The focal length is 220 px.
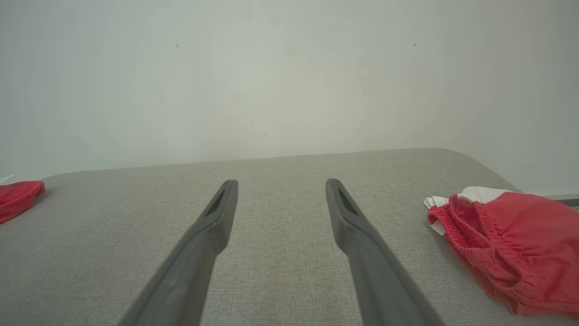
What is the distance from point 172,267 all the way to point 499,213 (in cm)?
31.6

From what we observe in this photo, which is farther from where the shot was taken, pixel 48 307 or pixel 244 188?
pixel 244 188

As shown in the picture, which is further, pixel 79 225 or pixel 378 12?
pixel 378 12

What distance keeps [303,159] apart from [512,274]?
1.119 feet

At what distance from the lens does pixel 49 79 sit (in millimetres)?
570

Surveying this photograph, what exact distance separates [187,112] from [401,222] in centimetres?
56.4

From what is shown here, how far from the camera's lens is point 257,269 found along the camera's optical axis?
238 mm

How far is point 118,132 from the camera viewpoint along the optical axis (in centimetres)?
63.2

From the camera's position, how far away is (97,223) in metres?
0.318

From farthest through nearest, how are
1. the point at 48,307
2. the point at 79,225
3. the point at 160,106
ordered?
1. the point at 160,106
2. the point at 79,225
3. the point at 48,307

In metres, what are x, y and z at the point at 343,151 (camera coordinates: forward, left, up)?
(0.633, -0.156, 0.029)

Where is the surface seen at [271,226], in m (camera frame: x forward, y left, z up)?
(0.288, 0.023, -0.084)

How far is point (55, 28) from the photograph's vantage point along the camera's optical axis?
1.675 feet

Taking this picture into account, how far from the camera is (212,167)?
45.9cm

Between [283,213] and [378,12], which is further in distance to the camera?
[378,12]

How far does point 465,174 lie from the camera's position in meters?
0.379

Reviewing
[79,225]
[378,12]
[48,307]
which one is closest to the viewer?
[48,307]

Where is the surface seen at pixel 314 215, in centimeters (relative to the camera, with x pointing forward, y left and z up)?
(29.9, -3.4, -7.3)

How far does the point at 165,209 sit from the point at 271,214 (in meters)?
0.167

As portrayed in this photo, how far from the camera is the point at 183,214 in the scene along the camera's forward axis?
32.1cm

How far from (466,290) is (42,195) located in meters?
0.698

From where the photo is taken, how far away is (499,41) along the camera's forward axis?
0.484 metres

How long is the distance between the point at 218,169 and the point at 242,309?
0.288m
